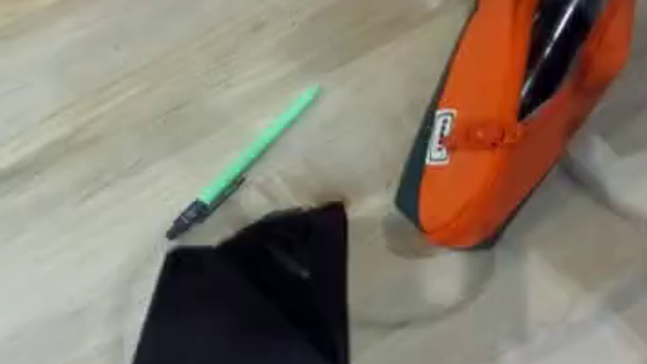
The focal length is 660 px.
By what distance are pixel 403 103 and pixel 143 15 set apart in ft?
0.645

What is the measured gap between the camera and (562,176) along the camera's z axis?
0.477 m

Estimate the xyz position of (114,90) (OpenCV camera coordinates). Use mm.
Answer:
(-146, -64, 472)

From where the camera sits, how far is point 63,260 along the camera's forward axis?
1.489 ft

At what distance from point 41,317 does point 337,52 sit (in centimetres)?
27.0

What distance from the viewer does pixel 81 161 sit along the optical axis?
18.26 inches

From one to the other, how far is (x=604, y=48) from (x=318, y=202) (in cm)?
21.2

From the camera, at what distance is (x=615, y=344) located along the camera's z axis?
0.462m

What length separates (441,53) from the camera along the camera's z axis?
0.486 meters

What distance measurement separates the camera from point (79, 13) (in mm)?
479

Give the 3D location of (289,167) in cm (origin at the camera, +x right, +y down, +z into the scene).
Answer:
(-2.3, -1.0, 46.9)

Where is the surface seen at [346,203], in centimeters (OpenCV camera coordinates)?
(1.6, 1.5, 46.7)

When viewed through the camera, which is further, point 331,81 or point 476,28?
point 331,81

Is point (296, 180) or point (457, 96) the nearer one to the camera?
point (457, 96)

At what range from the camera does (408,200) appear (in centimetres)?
45.1

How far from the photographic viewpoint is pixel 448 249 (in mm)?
466

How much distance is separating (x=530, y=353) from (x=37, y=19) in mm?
418

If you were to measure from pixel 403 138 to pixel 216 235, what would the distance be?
0.148 metres

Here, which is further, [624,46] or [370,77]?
[370,77]

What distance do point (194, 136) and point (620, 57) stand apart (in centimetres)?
28.9

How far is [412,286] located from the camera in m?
0.461
